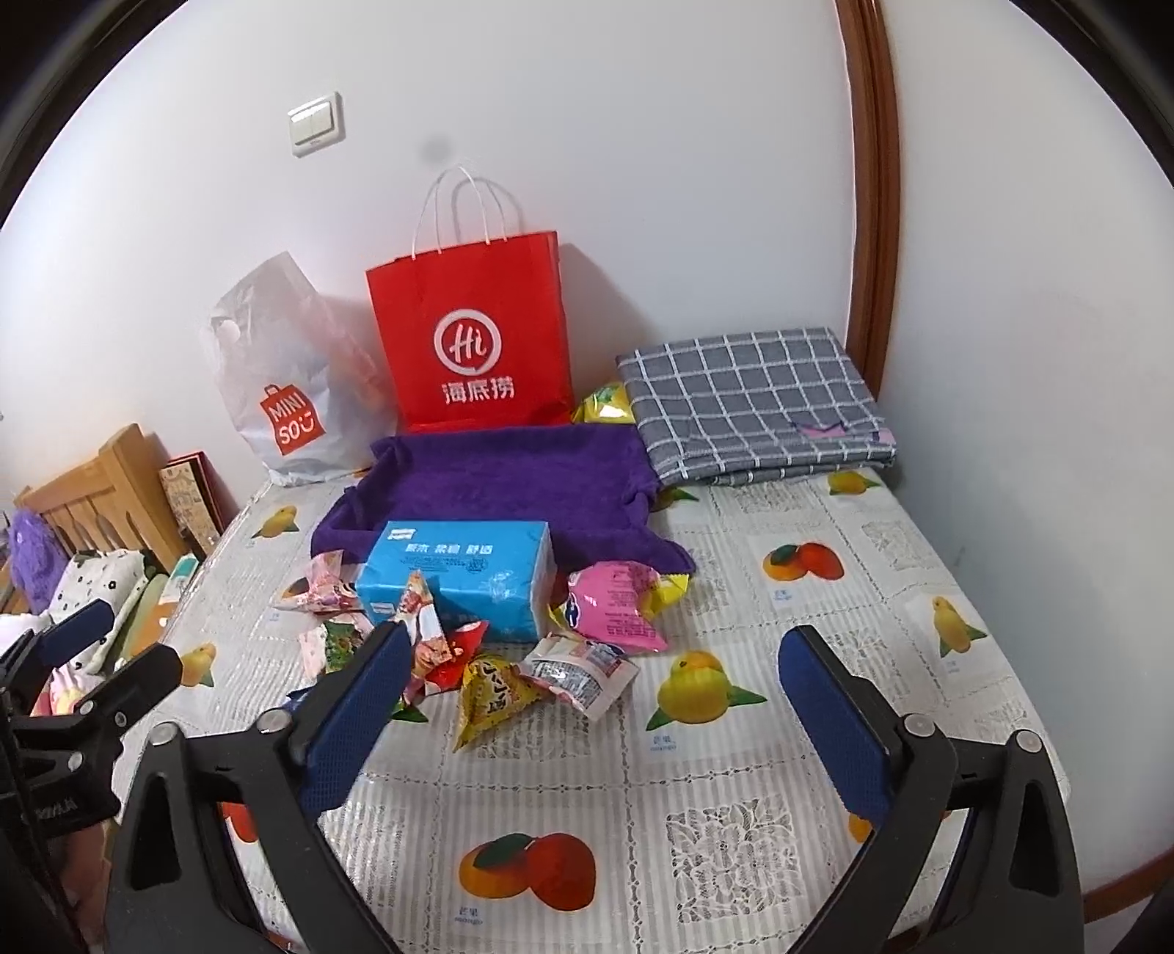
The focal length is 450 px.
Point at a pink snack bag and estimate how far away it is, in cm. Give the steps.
Pixel: (601, 607)
Edge pixels: (610, 561), (610, 643)
Span in pixels = 643 - 561 = 82 px
Actual span ≈ 5.8 cm
Depth = focal length · actual span / span in pixels = 450 · 5.8 / 82 = 31.8 cm
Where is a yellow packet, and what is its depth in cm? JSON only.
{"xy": [495, 693], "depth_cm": 26.4}
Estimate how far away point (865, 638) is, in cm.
31.0
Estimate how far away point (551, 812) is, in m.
0.232
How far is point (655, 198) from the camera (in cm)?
50.5
